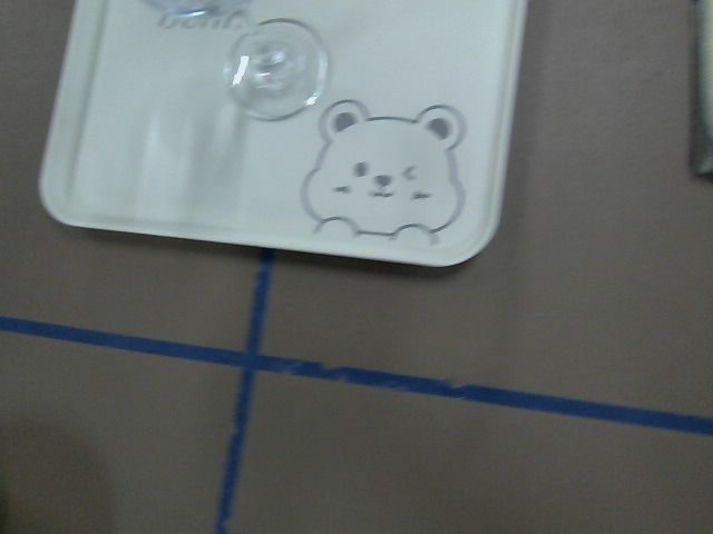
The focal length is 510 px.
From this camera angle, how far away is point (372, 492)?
317 mm

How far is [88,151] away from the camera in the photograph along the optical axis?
0.36 metres

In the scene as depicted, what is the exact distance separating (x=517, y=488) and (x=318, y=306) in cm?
16.3

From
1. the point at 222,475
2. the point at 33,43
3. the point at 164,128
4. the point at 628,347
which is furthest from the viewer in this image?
the point at 33,43

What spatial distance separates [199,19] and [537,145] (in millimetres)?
248

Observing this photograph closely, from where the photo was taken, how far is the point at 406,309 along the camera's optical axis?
12.81 inches

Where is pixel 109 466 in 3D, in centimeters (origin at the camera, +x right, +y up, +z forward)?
(-16.5, -13.4, 34.2)

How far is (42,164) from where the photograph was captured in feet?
1.22

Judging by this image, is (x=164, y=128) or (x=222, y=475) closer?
(x=222, y=475)

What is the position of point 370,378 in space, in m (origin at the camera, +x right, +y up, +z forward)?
(0.008, -0.072, 0.324)

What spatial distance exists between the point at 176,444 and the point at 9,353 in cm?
14.0

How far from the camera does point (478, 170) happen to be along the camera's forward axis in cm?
32.7

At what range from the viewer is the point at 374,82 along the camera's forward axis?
341 millimetres

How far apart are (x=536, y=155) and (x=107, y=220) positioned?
0.943ft

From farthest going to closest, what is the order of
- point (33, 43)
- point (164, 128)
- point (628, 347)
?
point (33, 43) → point (164, 128) → point (628, 347)

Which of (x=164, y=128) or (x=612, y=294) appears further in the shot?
(x=164, y=128)

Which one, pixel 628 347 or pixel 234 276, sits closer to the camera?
pixel 628 347

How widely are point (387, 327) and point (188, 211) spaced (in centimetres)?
15.5

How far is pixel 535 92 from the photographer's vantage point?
0.33m

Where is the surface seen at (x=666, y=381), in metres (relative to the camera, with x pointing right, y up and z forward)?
(0.181, -0.068, 0.300)

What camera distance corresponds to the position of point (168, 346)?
345mm

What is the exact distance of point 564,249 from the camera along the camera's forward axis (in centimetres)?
31.6

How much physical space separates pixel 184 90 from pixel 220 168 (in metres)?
0.06
